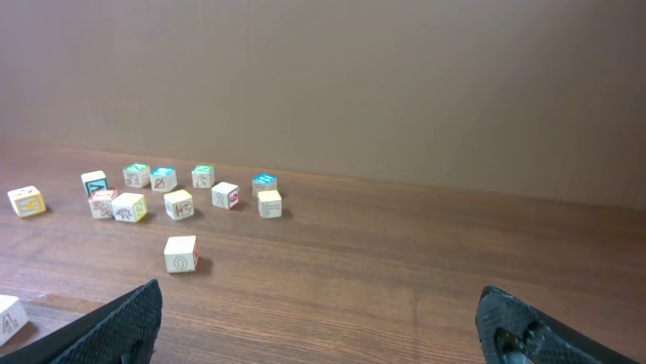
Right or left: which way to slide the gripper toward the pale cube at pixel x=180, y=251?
left
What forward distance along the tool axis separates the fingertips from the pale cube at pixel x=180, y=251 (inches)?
8.7
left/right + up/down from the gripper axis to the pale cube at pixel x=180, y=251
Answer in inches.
6.1 left, 5.8 down
